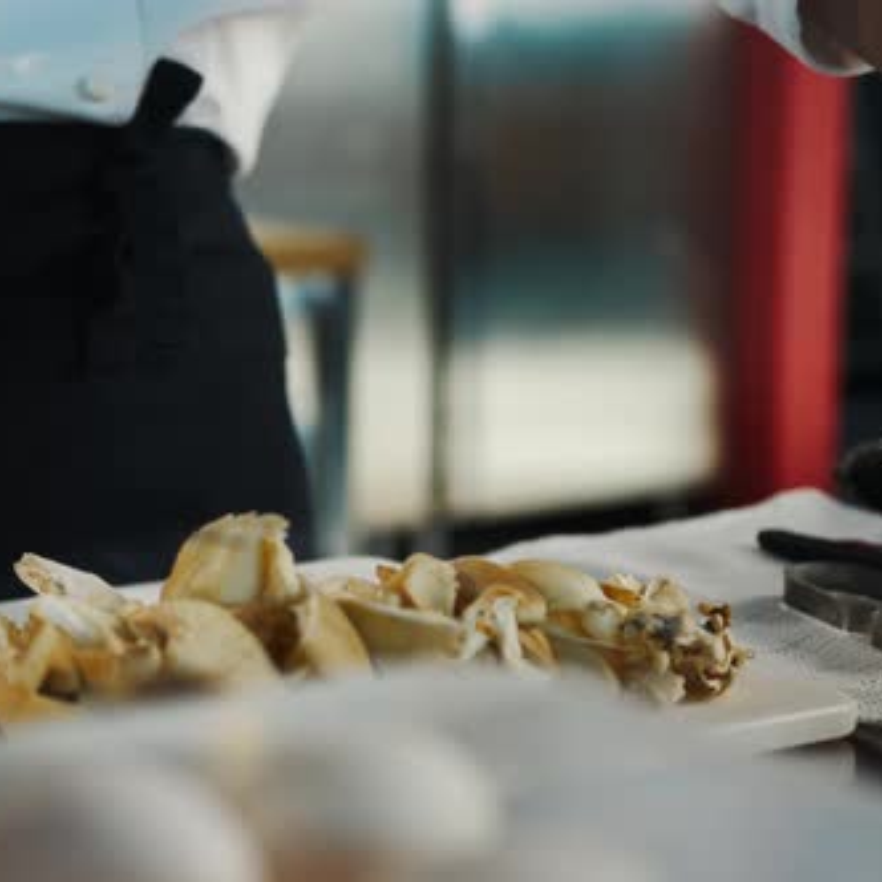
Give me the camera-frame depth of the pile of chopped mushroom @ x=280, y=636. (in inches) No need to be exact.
Somewhere near 34 in.
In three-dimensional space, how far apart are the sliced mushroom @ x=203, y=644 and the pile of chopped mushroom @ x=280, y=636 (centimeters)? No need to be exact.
Somewhere around 5 cm.
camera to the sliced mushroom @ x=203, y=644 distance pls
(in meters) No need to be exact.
Depth: 0.82 m.
